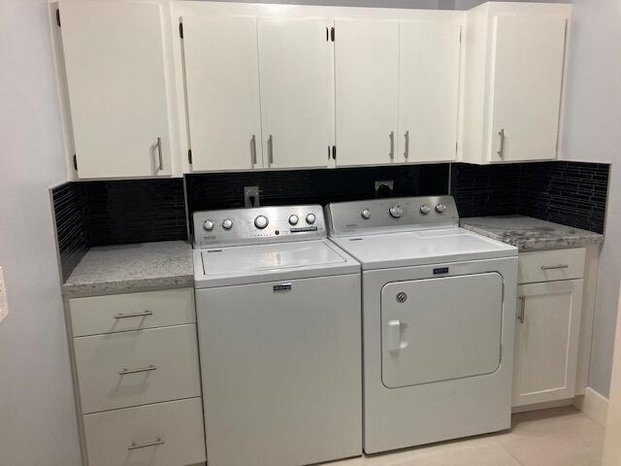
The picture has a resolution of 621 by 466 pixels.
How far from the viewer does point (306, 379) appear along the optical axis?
2125 mm

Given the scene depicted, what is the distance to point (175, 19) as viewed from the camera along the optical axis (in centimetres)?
215

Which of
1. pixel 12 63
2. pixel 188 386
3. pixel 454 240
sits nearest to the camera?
pixel 12 63

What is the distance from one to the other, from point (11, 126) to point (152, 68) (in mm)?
839

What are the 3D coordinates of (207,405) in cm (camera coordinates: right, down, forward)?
(-43, 71, 207)

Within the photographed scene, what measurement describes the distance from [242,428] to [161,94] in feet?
4.81

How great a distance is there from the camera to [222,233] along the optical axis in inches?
96.4

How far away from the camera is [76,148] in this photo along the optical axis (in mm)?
2105

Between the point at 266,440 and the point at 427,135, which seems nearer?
the point at 266,440

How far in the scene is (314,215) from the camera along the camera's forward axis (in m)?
2.57

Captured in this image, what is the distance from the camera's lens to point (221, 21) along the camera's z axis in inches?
85.9

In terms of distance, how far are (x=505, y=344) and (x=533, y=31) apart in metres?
1.49

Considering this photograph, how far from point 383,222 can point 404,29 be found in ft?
3.15

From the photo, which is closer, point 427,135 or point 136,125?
point 136,125

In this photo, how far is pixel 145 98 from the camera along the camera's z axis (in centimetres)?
213

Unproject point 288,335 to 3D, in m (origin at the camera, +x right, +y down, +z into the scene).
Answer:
(-0.09, 0.42, 2.07)

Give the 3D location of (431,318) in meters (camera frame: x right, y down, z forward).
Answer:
(0.53, 0.38, 2.19)

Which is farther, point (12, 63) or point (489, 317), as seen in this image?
point (489, 317)

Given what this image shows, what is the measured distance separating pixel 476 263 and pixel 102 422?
171 cm

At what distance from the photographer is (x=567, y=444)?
92.3 inches

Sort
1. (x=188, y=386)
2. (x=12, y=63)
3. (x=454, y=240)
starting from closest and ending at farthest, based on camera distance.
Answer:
1. (x=12, y=63)
2. (x=188, y=386)
3. (x=454, y=240)

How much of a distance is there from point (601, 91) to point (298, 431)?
2.06 m

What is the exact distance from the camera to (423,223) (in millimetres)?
2719
